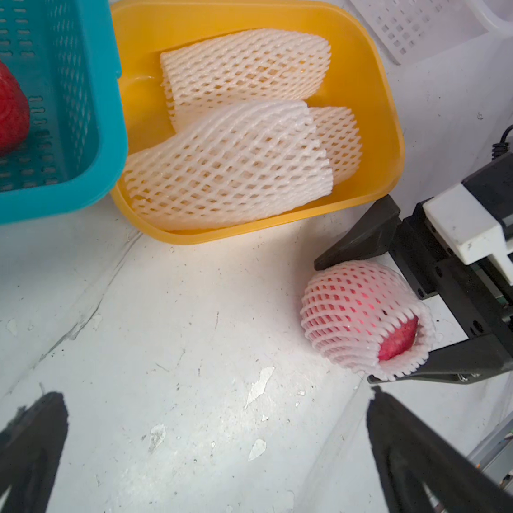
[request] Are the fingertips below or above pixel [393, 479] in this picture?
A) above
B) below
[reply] A) above
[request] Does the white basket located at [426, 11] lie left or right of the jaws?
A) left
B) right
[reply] B) right
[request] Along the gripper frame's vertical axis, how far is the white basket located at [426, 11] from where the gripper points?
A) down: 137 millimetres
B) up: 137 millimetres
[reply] B) up: 137 millimetres
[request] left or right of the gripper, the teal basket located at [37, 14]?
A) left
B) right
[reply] A) left
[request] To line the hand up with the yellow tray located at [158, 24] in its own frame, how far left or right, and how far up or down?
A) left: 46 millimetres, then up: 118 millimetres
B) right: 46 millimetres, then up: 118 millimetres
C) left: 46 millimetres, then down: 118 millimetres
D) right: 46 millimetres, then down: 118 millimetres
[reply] A) left: 46 millimetres, then up: 118 millimetres
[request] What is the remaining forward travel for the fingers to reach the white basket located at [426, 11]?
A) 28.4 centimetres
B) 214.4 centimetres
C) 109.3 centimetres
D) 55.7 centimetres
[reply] A) 28.4 centimetres
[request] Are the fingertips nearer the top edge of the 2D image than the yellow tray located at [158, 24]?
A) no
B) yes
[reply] A) no
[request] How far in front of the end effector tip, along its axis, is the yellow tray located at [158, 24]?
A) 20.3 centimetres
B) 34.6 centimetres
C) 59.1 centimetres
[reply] A) 20.3 centimetres
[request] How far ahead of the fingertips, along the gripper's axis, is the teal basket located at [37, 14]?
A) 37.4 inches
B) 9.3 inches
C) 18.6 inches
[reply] B) 9.3 inches
